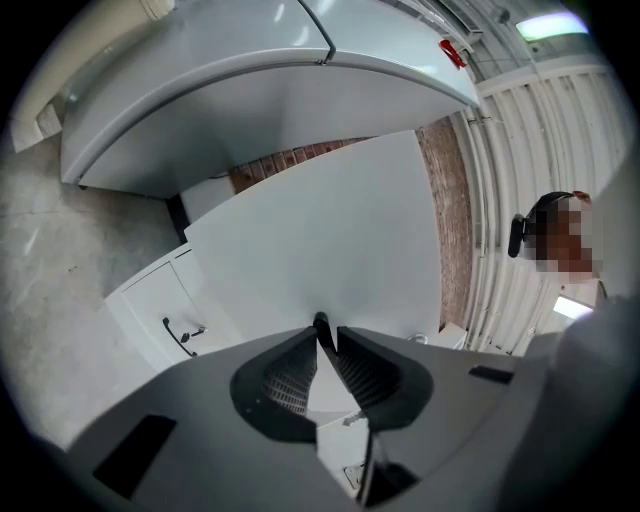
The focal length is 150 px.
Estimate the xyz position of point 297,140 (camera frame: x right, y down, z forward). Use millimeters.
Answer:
(-108, -506, 569)

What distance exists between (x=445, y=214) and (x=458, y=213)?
0.28 m

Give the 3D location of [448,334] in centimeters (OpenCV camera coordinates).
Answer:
(150.4, 95.4, 135.1)

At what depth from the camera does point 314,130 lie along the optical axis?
1.697 feet

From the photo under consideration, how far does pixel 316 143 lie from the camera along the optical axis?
0.67 metres

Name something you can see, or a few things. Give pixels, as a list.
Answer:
- small dark handle (320, 326)

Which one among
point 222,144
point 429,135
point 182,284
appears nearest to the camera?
point 182,284

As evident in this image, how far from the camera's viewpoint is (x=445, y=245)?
121.0 centimetres

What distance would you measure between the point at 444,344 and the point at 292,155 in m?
2.24

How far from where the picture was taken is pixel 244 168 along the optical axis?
635mm

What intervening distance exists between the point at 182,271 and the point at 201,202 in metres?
0.55

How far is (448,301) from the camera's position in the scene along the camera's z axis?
4.739 ft

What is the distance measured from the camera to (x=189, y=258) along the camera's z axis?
222 mm

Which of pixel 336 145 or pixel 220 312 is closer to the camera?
pixel 220 312

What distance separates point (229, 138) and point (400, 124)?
32.55 inches

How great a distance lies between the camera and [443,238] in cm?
118.0

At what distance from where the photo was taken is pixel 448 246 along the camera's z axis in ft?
4.04

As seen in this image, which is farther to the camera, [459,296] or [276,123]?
[459,296]
